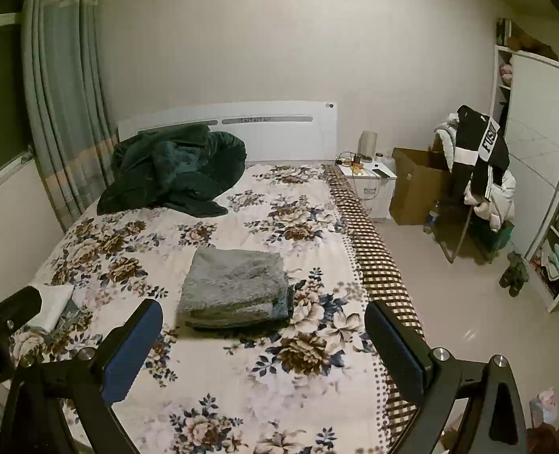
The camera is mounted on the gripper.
- Say the depth of the spot at x=391, y=299. In cm, please. Use a full sentence.
- The spot at x=391, y=299 has a depth from the camera of 80 centimeters.
- Quick one: depth of the spot at x=162, y=216? In cm, please. Use a full sentence.
- Seen from the camera, the spot at x=162, y=216 lies at a depth of 122 centimeters.
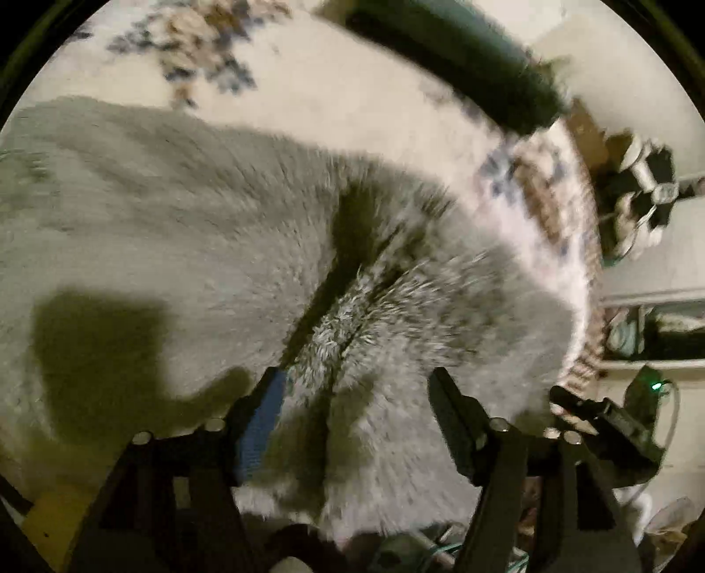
- Say the depth of the spot at x=514, y=224. In cm, please. Use a full sentence.
- The spot at x=514, y=224 has a depth from the camera of 25 centimeters.
- Quick one: depth of the spot at x=152, y=316? In cm, please. Use a full sentence.
- Seen from the camera, the spot at x=152, y=316 lies at a depth of 11 centimeters.
